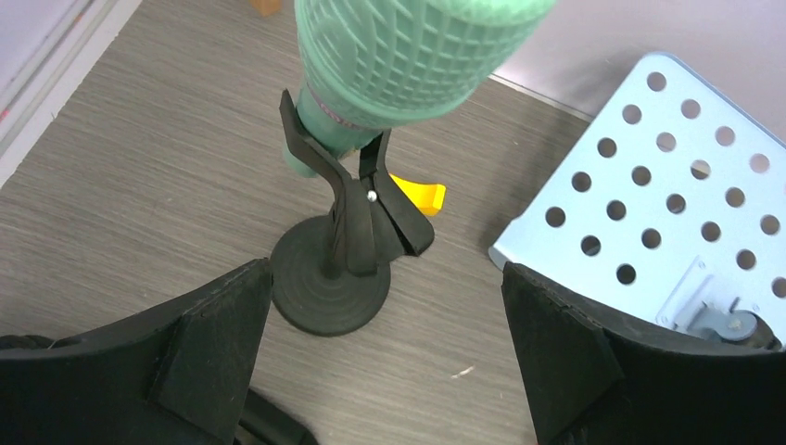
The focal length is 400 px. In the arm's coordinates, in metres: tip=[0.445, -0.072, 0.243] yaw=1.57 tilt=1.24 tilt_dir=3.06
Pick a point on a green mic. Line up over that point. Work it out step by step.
Green mic: at (409, 46)
Spot straight below the gripper: (379, 277)
Error right in the picture ≈ -0.013 m, ignoring height (the point only appears right of the landing spot because of the viewpoint)
Error up in the picture ≈ 0.027 m
Picture right, in the arm's axes = (cos(yaw), sin(yaw)) = (cos(1.57), sin(1.57)) = (0.001, 1.000)
Picture up, in the arm's axes = (-sin(yaw), cos(yaw)) = (-1.000, 0.001)
Move = error right · picture right + error up · picture up = -0.013 · (0.001, 1.000) + 0.027 · (-1.000, 0.001) = (-0.027, -0.013) m
New position = tip + move = (0.445, -0.072) + (-0.027, -0.013) = (0.418, -0.085) m
Distance to move = √((-0.027)² + (-0.013)²) = 0.030 m
Lined up to begin with (within 0.02 m)? 0.030 ≥ 0.02, so no
